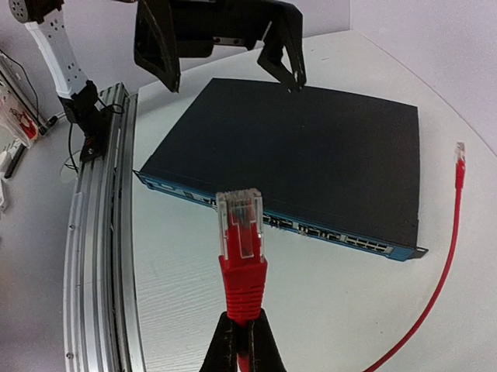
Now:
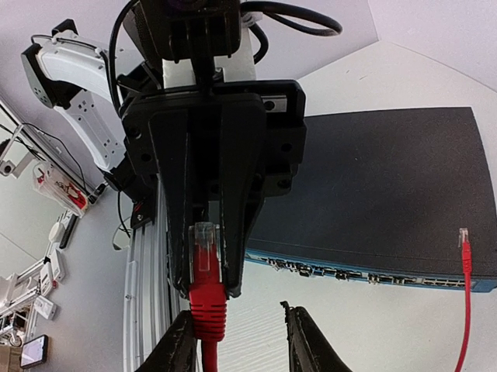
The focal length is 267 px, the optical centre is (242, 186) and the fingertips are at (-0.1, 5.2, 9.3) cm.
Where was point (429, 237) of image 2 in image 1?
[358, 203]
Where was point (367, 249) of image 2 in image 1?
[302, 203]
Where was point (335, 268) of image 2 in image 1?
[269, 215]
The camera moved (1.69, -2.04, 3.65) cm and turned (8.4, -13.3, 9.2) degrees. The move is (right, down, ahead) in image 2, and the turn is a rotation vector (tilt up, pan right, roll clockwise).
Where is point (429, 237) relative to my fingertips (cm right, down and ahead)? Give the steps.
Match in image 1: (358, 203)
Lens distortion: too large to triangulate
Depth ≈ 24.5 cm
Right of the camera ≈ 20.9 cm
Down from the camera ≈ 5.7 cm
From the fingertips = (right, down, depth) − fingertips = (20.9, 5.7, 24.5) − (-0.1, 5.2, 9.3) = (21.0, 0.5, 15.2) cm
Would closing now pinch that exact spot? no
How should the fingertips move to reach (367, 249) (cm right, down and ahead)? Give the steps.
Match in image 1: (302, 203)
Lens distortion: too large to triangulate
Depth ≈ 27.8 cm
Right of the camera ≈ 14.3 cm
Down from the camera ≈ 7.2 cm
From the fingertips = (right, down, depth) − fingertips = (14.3, 7.2, 27.8) − (-0.1, 5.2, 9.3) = (14.4, 2.0, 18.5) cm
Would closing now pinch that exact spot? no
